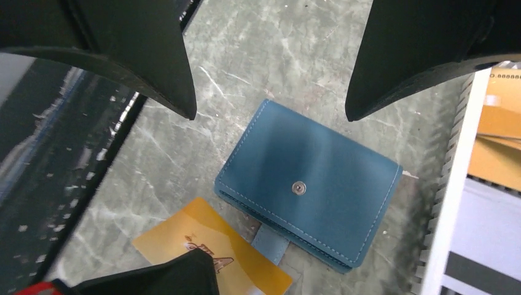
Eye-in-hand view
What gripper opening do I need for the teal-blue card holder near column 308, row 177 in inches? 4.1 inches
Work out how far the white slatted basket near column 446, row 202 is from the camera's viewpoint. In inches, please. 5.3 inches
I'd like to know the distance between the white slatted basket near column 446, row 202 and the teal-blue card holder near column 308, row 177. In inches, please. 3.0 inches
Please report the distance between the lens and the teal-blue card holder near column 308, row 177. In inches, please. 6.8 inches
